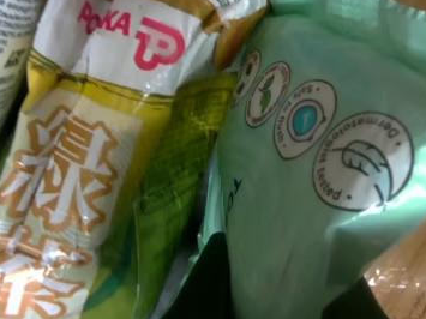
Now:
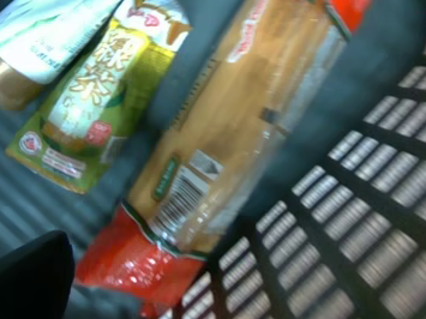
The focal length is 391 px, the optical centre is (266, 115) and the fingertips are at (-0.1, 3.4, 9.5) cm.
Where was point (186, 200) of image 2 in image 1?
out of view
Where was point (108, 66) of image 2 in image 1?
[55, 224]
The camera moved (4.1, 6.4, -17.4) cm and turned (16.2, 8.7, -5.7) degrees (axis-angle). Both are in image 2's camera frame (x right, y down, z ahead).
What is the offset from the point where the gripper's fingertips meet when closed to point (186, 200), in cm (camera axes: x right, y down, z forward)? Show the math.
Match in image 1: out of view, so can't triangulate
Depth ≈ 24.4 cm
Right of the camera = (x − centre x) × depth ÷ focal length = (186 − 266) × 24.4 ÷ 391 = -5.0 cm
Down from the camera = (y − centre y) × depth ÷ focal length = (200 − 115) × 24.4 ÷ 391 = 5.3 cm
Offset = (right, down, depth) − fingertips = (-5.0, 5.3, 24.4) − (-0.1, 3.4, 9.5) = (-4.9, 1.9, 14.9) cm
Between the fingers? no
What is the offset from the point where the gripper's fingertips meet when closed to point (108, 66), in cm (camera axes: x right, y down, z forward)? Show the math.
Match in image 1: (55, 224)
Lens distortion: small
Corrected for the turn = (55, 224) rotated by (-16.2, -8.7, 5.7) degrees = (-85, 347)
Parallax in y = 347 − 66 = 281 px
Pixels from centre = 347 − 115 = 232 px
Depth = (focal length × move down − pixels from centre × move ahead) ÷ parallax = (391 × 6.4 − 232 × (-17.4)) ÷ 281 = (2502.4 − (-4036.8)) ÷ 281 = 6539.2 ÷ 281 = 23.3 cm
Right of the camera = (x − centre x) × depth ÷ focal length = (108 − 266) × 23.3 ÷ 391 = -9.4 cm
Down from the camera = (y − centre y) × depth ÷ focal length = (66 − 115) × 23.3 ÷ 391 = -2.9 cm
Offset = (right, down, depth) − fingertips = (-9.4, -2.9, 23.3) − (-0.1, 3.4, 9.5) = (-9.3, -6.3, 13.8) cm
Between the fingers? no
